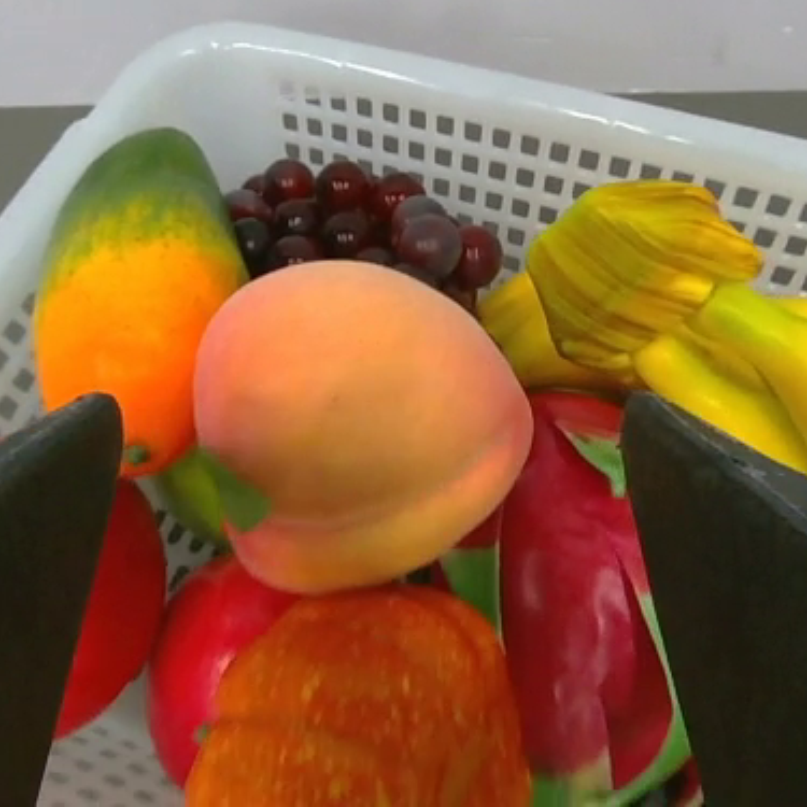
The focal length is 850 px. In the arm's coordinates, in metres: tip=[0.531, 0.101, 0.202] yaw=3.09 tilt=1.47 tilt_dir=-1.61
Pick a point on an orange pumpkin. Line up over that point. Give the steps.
Orange pumpkin: at (371, 698)
Spot straight below the gripper: (383, 471)
Gap right in the picture ≈ -0.004 m
Gap up in the picture ≈ -0.039 m
Picture right, in the arm's axes = (cos(yaw), sin(yaw)) = (cos(3.09), sin(3.09)) = (-0.999, 0.052)
Picture up, in the arm's axes = (-sin(yaw), cos(yaw)) = (-0.052, -0.999)
Move = gap right × picture right + gap up × picture up = -0.004 × (-0.999, 0.052) + (-0.039) × (-0.052, -0.999) = (0.006, 0.039) m
Goal = tip + move = (0.531, 0.101) + (0.006, 0.039) = (0.537, 0.140) m
Length of the move = √(0.006² + 0.039²) = 0.039 m
Lined up already (within 0.02 m)? 0.039 ≥ 0.02, so no
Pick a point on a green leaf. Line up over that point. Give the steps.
Green leaf: at (246, 506)
Spot straight below the gripper: (383, 471)
Gap right in the picture ≈ -0.029 m
Gap up in the picture ≈ -0.004 m
Picture right, in the arm's axes = (cos(yaw), sin(yaw)) = (cos(3.09), sin(3.09)) = (-0.999, 0.052)
Picture up, in the arm's axes = (-sin(yaw), cos(yaw)) = (-0.052, -0.999)
Move = gap right × picture right + gap up × picture up = -0.029 × (-0.999, 0.052) + (-0.004) × (-0.052, -0.999) = (0.029, 0.002) m
Goal = tip + move = (0.531, 0.101) + (0.029, 0.002) = (0.560, 0.103) m
Length of the move = √(0.029² + 0.002²) = 0.029 m
Lined up already (within 0.02 m)? 0.029 ≥ 0.02, so no
